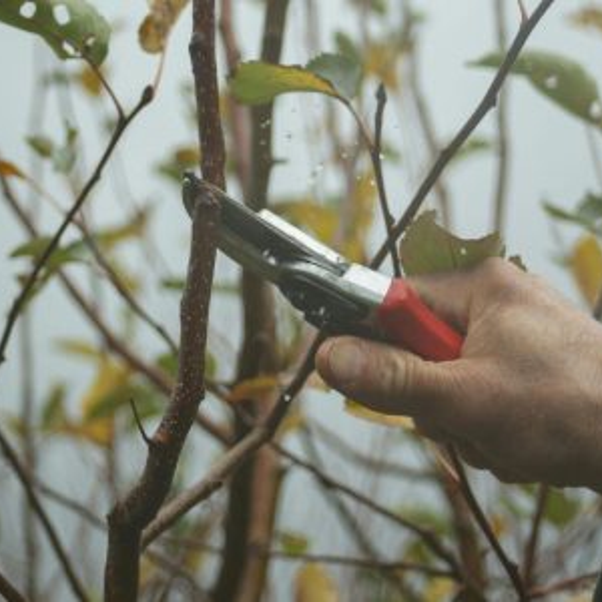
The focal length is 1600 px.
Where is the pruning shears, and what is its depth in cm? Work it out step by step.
Location: (326, 279)
Opposite edges: (183, 195), (458, 356)
Size in the image = sqrt((458 - 183)^2 + (356 - 195)^2) = 319 px
Real size: about 11.4 cm
Depth = focal length * real size / size in the image = 1600 * 11.4 / 319 = 57.2 cm
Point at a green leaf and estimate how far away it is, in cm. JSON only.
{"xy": [558, 83], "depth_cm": 71.5}
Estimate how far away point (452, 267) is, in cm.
60.5
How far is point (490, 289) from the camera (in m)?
0.596
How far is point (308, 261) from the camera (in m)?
0.569
